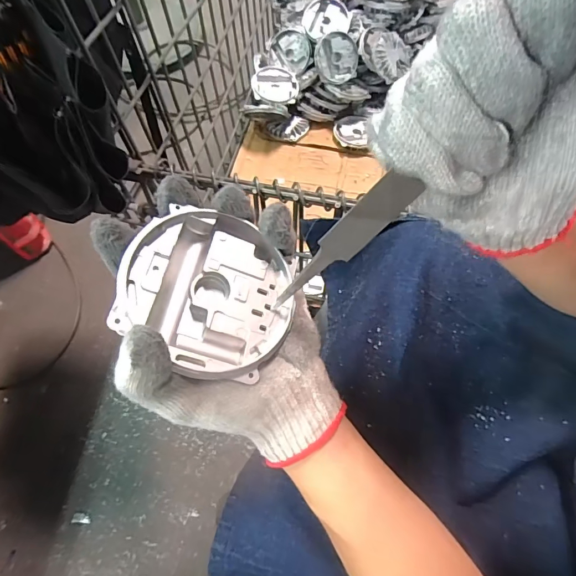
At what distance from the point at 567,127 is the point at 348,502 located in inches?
9.48

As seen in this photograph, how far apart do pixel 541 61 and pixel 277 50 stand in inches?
39.93

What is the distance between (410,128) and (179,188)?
0.493ft

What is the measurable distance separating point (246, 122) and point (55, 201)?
0.71 metres

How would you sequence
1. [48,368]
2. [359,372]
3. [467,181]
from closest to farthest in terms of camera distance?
1. [467,181]
2. [359,372]
3. [48,368]

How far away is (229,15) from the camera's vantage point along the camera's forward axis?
83.4 cm

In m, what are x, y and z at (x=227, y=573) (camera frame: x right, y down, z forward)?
(-0.046, 0.215, 0.303)

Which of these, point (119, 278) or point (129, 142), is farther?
point (129, 142)

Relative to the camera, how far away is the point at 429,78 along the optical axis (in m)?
0.16

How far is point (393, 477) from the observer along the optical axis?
28.5 centimetres

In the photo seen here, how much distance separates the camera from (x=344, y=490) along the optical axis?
0.26 meters

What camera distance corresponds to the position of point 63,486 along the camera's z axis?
2.544 ft

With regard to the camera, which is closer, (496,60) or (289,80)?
(496,60)

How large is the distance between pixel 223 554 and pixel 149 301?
204mm

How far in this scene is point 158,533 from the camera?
72.9 centimetres

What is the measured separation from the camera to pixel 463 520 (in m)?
0.37

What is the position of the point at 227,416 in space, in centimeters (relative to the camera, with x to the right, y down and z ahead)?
(-3.6, 7.6, 23.8)

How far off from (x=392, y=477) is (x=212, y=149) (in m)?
0.75

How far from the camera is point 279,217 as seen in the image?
0.848 ft

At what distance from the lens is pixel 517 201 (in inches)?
7.56

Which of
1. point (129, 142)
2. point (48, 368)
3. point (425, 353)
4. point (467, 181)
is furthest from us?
point (48, 368)

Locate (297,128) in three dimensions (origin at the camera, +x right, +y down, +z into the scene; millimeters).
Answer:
(22, -392, 991)
